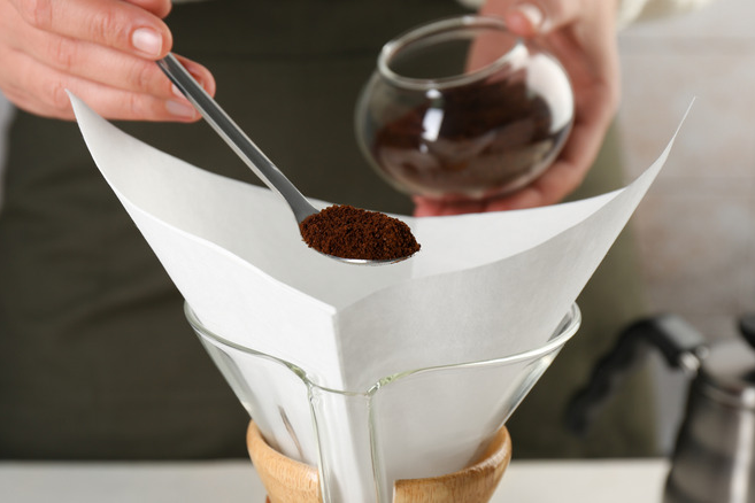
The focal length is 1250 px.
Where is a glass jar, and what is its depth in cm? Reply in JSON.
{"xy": [463, 110], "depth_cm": 46.0}
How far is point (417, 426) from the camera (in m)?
0.325
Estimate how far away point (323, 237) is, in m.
0.344
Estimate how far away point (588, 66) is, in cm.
56.8
